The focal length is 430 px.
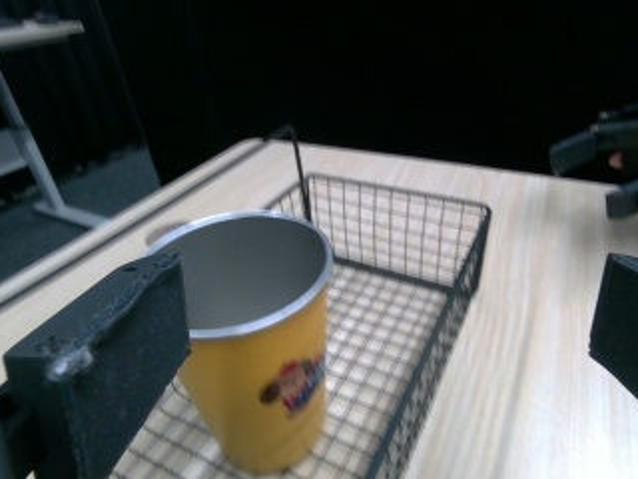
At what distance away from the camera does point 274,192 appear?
49.6 cm

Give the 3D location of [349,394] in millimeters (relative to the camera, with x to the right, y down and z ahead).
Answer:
(19, 94, 262)

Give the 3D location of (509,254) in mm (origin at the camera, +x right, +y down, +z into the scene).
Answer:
(164, 13, 361)

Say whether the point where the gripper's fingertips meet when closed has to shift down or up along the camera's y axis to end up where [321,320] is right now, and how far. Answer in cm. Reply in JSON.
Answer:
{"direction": "down", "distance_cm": 2.6}

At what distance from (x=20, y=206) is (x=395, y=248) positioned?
2213 millimetres

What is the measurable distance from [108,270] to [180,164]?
1.237 m

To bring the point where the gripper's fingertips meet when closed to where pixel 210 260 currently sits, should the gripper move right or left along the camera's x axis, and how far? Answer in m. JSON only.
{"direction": "left", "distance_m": 0.073}

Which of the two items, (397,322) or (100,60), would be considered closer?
(397,322)

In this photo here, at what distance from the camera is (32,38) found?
1407 millimetres

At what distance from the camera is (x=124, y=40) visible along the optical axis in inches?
51.70

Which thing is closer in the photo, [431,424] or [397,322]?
[431,424]

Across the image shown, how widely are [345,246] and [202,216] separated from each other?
0.166 metres

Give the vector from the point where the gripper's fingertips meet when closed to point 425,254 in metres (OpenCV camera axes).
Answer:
(0.076, 0.006, 0.261)

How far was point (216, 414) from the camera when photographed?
0.626ft

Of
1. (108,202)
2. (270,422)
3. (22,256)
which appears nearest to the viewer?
(270,422)

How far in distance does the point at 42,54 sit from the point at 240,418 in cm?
238.3

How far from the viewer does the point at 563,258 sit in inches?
13.74

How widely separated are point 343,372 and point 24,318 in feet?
0.850

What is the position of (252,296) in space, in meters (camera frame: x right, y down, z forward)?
(-0.036, 0.031, 0.242)

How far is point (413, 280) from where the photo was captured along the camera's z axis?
341 mm

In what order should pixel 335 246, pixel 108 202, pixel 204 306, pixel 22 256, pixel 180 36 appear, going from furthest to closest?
1. pixel 108 202
2. pixel 22 256
3. pixel 180 36
4. pixel 335 246
5. pixel 204 306

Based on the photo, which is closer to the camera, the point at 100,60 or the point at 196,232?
the point at 196,232

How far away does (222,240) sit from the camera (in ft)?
0.733

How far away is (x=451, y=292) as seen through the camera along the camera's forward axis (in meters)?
0.211

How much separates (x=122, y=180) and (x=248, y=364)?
7.482ft

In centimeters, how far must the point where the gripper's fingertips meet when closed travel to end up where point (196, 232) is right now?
12.9

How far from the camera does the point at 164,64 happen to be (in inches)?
54.88
